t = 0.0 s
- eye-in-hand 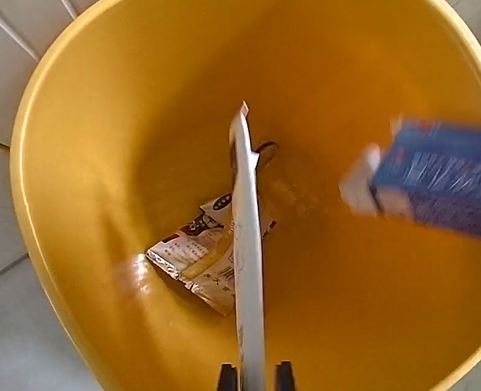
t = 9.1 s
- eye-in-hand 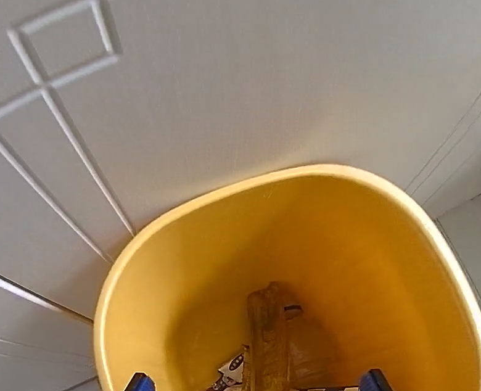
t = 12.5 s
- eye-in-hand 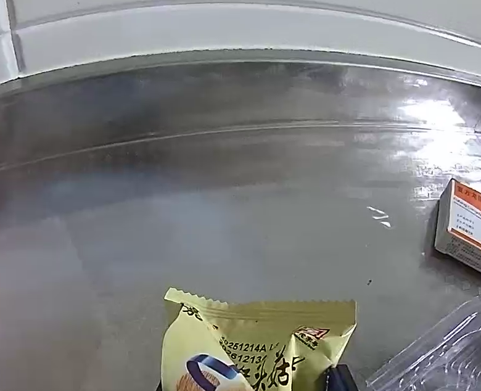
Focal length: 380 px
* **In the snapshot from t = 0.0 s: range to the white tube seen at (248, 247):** 10.8 cm
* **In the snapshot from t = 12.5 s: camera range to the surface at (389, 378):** 12.6 cm
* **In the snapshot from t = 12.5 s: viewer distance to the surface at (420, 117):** 26.5 cm
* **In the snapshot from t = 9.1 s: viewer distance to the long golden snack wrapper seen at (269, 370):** 31.9 cm
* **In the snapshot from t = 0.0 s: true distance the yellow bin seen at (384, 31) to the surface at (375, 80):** 4.1 cm
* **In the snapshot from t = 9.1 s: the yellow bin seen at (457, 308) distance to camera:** 20.0 cm
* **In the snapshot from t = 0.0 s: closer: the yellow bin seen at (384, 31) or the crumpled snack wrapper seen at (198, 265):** the yellow bin
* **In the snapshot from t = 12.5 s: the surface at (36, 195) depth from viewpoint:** 18.2 cm
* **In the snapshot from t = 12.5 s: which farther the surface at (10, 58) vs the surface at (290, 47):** the surface at (290, 47)
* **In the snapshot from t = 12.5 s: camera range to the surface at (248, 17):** 19.8 cm
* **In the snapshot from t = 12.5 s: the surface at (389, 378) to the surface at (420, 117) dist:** 20.8 cm
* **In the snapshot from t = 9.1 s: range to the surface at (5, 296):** 19.6 cm
